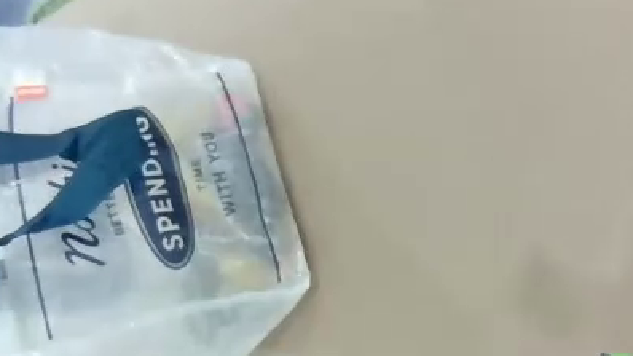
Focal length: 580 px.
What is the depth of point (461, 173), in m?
0.406
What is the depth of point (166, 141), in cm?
38.2
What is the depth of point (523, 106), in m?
0.382
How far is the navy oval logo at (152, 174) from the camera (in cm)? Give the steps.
Real size ≈ 10.6 cm
Edges: (137, 115), (176, 268)
Apparent size = sqrt((176 - 137)^2 + (268 - 115)^2) = 158 px
Distance = focal length * real size / apparent size = 580 * 10.6 / 158 = 38.9 cm
